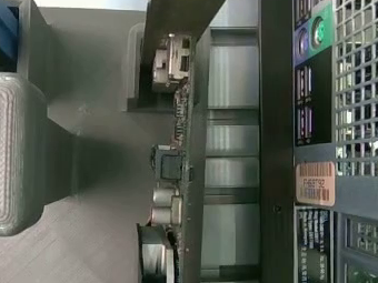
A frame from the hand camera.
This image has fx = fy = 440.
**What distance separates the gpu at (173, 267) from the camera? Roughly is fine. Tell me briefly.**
About 5 in from the camera.

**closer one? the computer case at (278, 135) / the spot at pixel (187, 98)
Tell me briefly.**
That's the spot at pixel (187, 98).

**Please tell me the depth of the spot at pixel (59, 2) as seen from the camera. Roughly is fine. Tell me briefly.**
9 in.

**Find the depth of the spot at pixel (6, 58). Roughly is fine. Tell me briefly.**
It's 6 in away.

